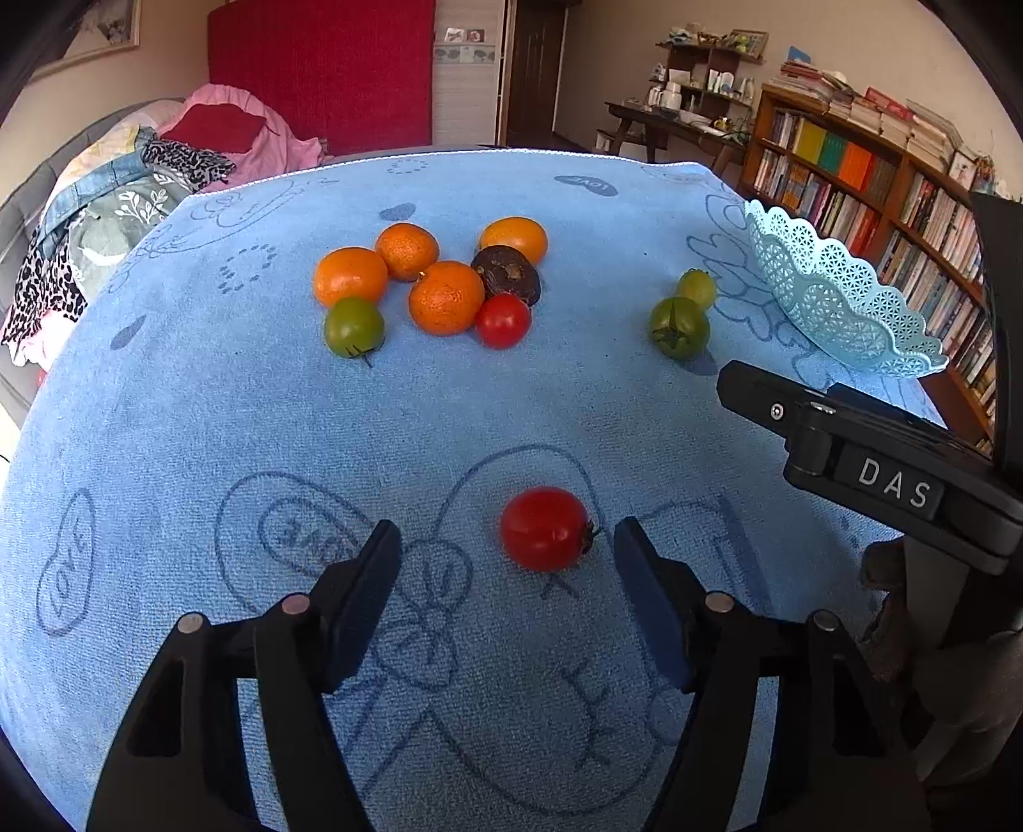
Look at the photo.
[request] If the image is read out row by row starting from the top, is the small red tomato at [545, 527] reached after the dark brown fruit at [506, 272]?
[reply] yes
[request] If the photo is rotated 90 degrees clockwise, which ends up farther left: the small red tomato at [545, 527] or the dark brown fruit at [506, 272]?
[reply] the small red tomato
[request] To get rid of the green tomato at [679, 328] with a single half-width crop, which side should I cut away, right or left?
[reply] right
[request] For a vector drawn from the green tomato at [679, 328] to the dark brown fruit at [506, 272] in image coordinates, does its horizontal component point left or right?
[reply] left
